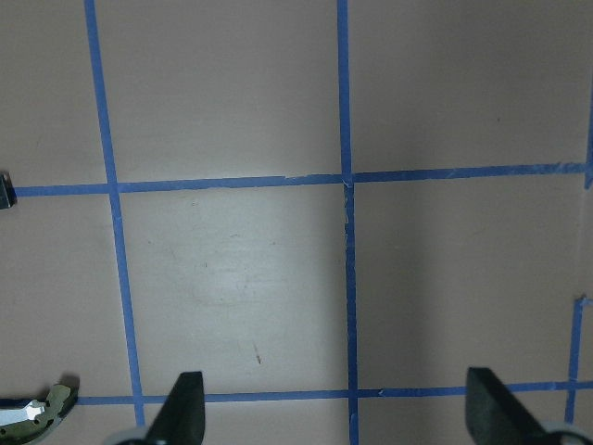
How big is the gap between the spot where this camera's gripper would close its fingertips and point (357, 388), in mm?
344

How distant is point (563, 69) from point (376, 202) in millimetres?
218

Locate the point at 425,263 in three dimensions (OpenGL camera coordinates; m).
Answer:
(0.132, -0.041, -0.448)

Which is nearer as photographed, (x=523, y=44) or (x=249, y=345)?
(x=523, y=44)

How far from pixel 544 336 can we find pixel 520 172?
179mm

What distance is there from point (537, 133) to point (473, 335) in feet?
0.711

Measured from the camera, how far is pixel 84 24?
41.2 centimetres

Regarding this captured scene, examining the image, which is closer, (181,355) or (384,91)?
(384,91)

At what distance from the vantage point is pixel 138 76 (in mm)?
420

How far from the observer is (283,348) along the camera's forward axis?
47.0cm

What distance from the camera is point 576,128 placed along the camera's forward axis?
420mm

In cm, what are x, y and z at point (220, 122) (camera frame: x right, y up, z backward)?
(-7.7, 10.1, -42.7)

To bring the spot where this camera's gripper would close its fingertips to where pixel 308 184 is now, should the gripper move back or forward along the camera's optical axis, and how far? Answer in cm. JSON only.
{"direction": "forward", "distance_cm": 27.6}

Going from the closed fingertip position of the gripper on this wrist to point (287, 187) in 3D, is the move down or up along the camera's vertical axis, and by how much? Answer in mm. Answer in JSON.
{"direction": "up", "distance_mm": 95}

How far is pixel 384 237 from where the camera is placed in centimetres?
44.5

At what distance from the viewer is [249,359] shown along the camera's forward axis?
47.3cm

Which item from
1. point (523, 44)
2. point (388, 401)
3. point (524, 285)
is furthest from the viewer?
point (388, 401)

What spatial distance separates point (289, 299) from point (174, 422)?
1.140ft

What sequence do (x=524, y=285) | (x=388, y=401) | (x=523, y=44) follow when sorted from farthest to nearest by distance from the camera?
(x=388, y=401), (x=524, y=285), (x=523, y=44)

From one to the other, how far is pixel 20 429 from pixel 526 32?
650 mm

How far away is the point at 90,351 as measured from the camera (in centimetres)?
47.5

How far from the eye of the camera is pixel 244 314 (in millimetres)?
464

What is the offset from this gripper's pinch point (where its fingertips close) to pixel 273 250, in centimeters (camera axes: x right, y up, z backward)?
(-3.9, 3.0, -29.0)

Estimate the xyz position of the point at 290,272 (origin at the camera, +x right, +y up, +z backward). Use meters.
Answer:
(-0.009, -0.051, -0.454)

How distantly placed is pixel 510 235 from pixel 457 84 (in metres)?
0.161

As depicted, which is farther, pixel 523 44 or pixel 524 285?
pixel 524 285

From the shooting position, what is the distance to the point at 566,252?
0.443 metres
